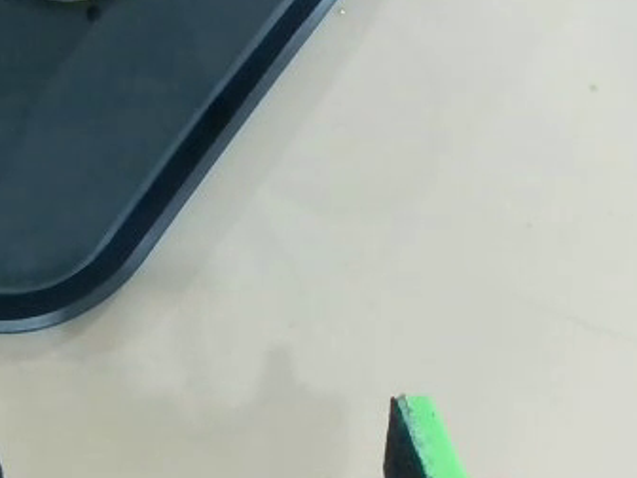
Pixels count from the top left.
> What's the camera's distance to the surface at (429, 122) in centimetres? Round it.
approximately 29 centimeters
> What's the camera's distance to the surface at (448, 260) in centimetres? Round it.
approximately 28 centimeters
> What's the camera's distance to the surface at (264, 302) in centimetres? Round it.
approximately 25 centimeters
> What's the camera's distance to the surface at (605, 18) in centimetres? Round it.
approximately 33 centimeters
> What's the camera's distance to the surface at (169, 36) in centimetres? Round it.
approximately 26 centimeters
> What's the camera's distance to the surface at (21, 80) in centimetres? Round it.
approximately 24 centimeters
